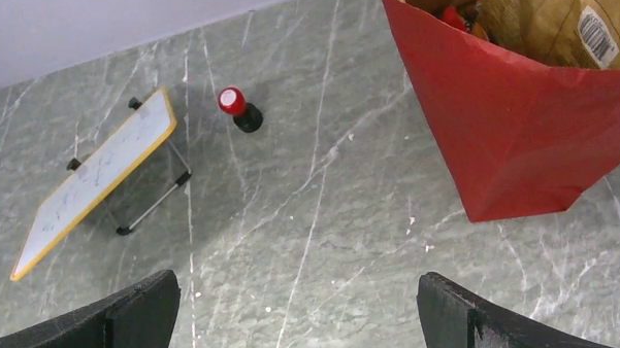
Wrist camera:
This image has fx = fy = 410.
1. Find the left/right offset of the paper bag seen at (528, 132) relative to the tips of the gripper. Answer in mm. Answer in a sentence.
I'd say 170 mm right.
2. L/R offset to the large tan packet seen at (560, 26) from the tips, in mm? Answer in a sentence.
My estimate is 204 mm right.
3. Project the fingertip-to-paper bag seen at (528, 132) vector onto the approach axis: how long is it, in mm? Tell me briefly.
Close to 176 mm.
4. In the direction the gripper is pointing, how far off is the large tan packet seen at (560, 26), in mm? Answer in a sentence.
That'd be 254 mm.
